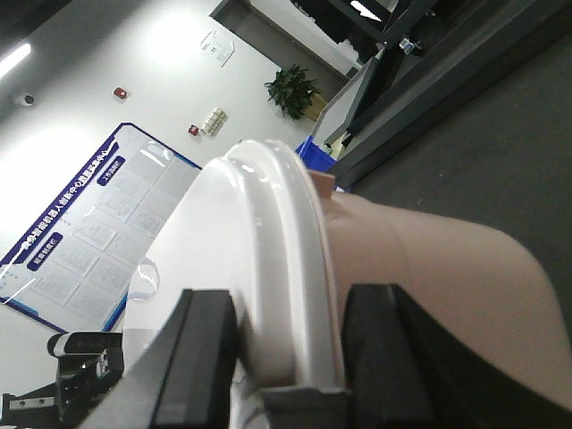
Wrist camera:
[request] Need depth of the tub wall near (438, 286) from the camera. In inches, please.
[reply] 6.5 inches
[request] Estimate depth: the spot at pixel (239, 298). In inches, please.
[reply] 4.7 inches
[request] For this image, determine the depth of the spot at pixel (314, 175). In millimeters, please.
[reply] 152 millimeters
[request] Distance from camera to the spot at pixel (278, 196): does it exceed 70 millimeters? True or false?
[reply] True
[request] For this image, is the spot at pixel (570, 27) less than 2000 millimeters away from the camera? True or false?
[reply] True
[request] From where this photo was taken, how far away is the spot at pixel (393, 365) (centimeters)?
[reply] 8.6 centimeters
